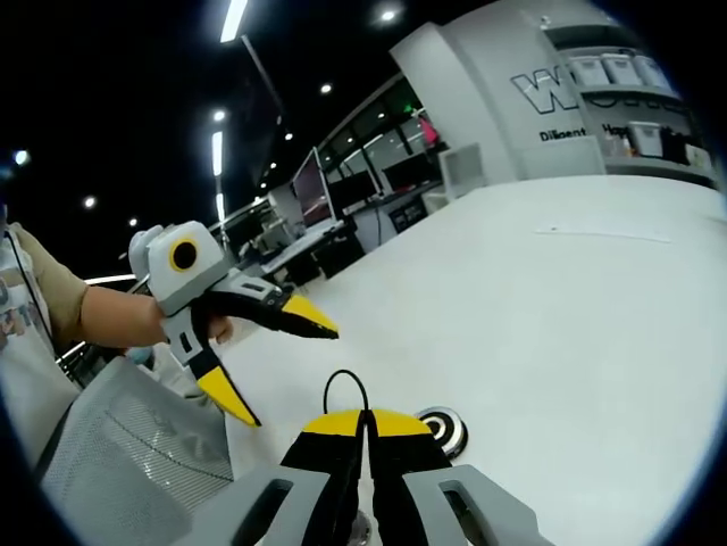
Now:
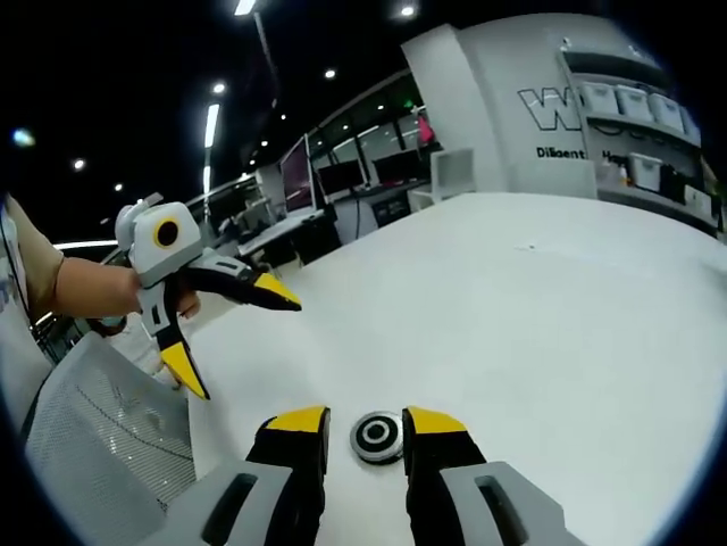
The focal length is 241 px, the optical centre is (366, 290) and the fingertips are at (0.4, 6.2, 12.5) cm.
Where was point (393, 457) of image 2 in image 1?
[451, 453]
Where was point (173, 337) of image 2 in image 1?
[208, 363]
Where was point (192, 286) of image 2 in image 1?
[219, 311]
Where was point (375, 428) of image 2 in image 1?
[431, 424]
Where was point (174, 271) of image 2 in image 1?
[198, 295]
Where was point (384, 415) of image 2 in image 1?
[438, 411]
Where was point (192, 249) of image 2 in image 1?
[215, 271]
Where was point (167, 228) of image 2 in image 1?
[184, 249]
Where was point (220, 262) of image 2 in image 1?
[246, 283]
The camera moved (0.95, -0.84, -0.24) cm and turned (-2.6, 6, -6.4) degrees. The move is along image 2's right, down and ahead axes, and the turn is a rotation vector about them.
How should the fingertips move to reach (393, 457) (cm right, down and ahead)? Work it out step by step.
Same point in image 1: (451, 453)
Lens distortion: too large to triangulate
Depth ≈ 14.3 cm
Right of the camera ≈ 2.0 cm
Down from the camera ≈ 12.1 cm
From the fingertips = (right, down, depth) - fingertips = (2.0, 12.1, 14.3) - (0.4, 6.2, 12.5) = (1.6, 5.9, 1.8) cm
If I closed now, would that point be between the fingertips? no
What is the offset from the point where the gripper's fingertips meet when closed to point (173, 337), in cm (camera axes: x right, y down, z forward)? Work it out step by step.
Same point in image 1: (208, 363)
Lens distortion: too large to triangulate
Depth ≈ 14.0 cm
Right of the camera ≈ -15.0 cm
Down from the camera ≈ 3.6 cm
From the fingertips = (right, down, depth) - fingertips = (-15.0, 3.6, 14.0) - (0.4, 6.2, 12.5) = (-15.4, -2.6, 1.5) cm
If I closed now, would that point be between the fingertips? no
